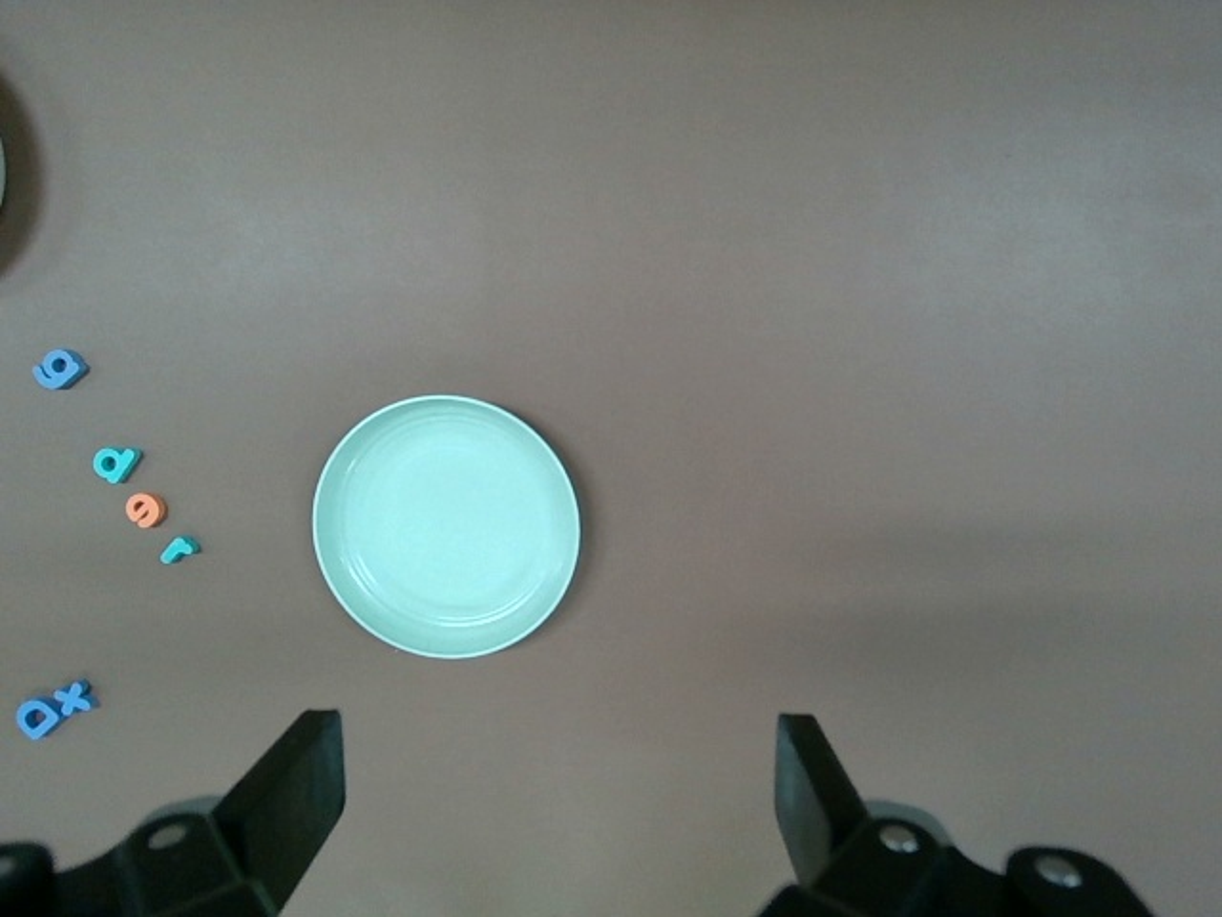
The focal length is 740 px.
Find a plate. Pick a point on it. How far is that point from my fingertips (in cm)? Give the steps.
Where the fingertips would meet: pixel (567, 730), depth ≈ 16.4 cm
Plate: pixel (447, 524), depth ≈ 56.4 cm
Forward = object depth − fingertip depth = 56.4 − 16.4 = 40.0 cm
Right of the fingertips ≈ -11.7 cm
Down from the fingertips ≈ -1.2 cm
Total distance = √(forward² + right² + down²) = √(40.0² + (-11.7)² + (-1.2)²) = 41.7 cm
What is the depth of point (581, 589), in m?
0.57
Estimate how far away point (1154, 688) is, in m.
0.58
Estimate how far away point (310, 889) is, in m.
0.62
